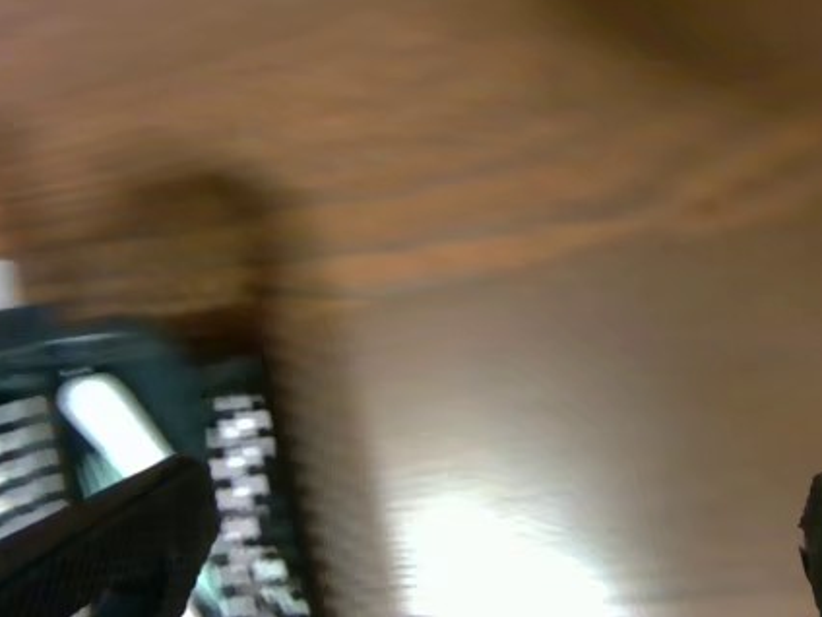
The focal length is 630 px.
[request] Tool tip moves 13 cm along its heading. Still short of the black basket seen at (84, 460) afterwards?
[reply] yes
[request] Relative to where the hand is now, is the black basket seen at (84, 460) left or right?
[reply] left
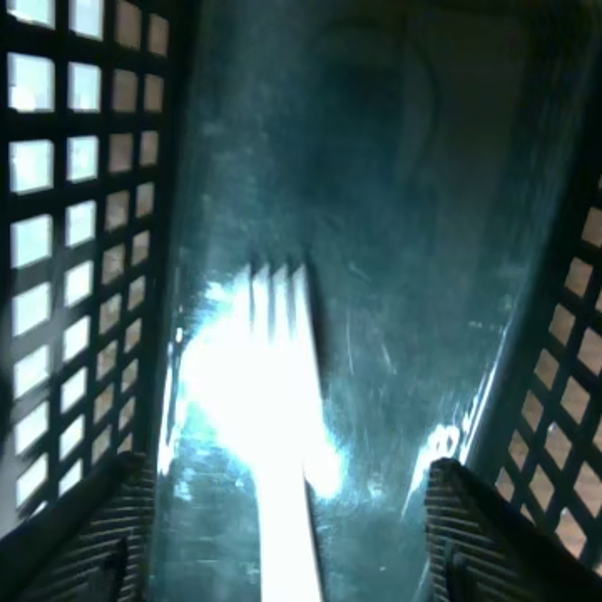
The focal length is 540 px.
[request] Tool tip moves 4 cm along its heading. Still short of the fork seen at (278, 350) afterwards?
[reply] yes
